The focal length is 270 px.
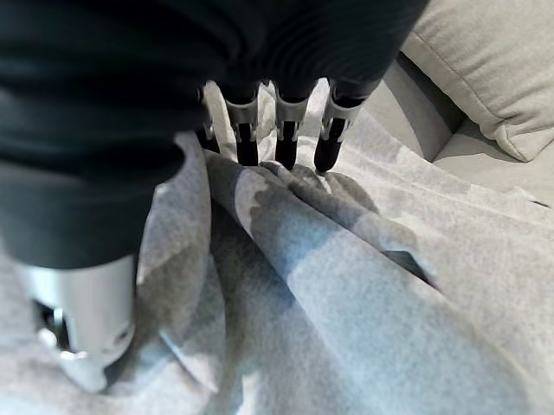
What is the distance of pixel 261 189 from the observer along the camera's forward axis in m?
0.124

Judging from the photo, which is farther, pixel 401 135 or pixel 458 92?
pixel 401 135

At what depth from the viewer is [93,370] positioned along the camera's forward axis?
74 mm

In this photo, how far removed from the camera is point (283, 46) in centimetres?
6.7

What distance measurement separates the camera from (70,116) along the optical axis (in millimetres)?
43

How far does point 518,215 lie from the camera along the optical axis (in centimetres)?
20.2

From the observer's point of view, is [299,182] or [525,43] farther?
[525,43]

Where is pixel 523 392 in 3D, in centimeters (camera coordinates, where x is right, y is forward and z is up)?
(7.8, 8.1, -5.2)

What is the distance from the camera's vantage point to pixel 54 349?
0.065m

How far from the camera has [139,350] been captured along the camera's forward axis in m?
0.089

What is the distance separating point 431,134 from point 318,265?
0.438m

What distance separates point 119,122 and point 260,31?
3.5cm

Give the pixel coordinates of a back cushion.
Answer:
[485,61]

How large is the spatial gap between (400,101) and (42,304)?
0.470 m

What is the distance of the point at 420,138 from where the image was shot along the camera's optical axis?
1.397ft

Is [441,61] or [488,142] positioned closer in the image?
[441,61]

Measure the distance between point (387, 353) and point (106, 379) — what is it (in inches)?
3.45

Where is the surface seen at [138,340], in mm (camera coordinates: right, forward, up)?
(-41, 89, -39)
